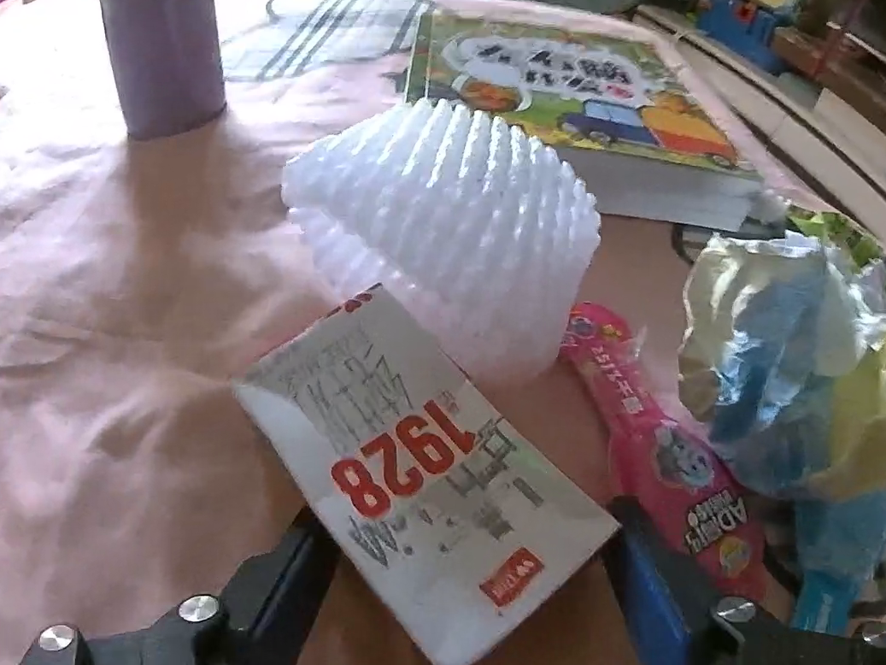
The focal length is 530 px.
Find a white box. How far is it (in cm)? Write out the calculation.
Position in the image: (428, 478)
Edges: (334, 538), (494, 408)
Size in pixels = sqrt((494 - 334)**2 + (538 - 408)**2) = 206 px
Physical size ~ 4.3 cm
Distance = focal length * physical size / size in pixels = 530 * 4.3 / 206 = 11.1 cm
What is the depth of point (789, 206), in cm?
19.7
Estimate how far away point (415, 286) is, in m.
0.115
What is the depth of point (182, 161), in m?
0.210
